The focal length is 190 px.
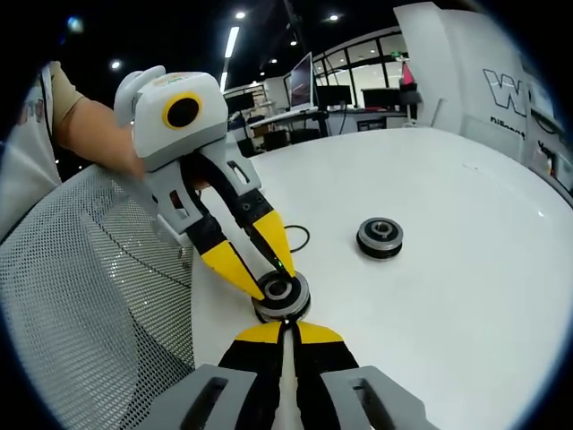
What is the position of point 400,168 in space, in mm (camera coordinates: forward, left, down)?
(301, -212, -111)

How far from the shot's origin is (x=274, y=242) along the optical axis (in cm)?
12.9

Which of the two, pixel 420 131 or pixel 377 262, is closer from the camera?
pixel 377 262

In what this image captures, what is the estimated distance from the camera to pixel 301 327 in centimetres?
9.7

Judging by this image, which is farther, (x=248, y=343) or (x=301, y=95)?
(x=301, y=95)

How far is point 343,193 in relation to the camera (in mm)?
258

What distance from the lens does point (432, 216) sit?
181 mm

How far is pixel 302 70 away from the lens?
0.584m

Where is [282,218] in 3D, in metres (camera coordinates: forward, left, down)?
(0.235, 0.008, -0.011)

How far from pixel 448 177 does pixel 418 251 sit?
0.230 metres

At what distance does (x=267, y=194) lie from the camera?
0.978ft

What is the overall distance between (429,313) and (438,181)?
25.5 centimetres

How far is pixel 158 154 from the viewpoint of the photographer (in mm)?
98

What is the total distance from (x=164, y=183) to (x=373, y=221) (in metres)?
0.182

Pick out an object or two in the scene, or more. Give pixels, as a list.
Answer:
- grey mesh chair (90, 296)

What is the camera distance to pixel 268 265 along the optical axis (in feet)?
0.576

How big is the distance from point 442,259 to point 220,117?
0.223m

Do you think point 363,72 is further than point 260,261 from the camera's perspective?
Yes
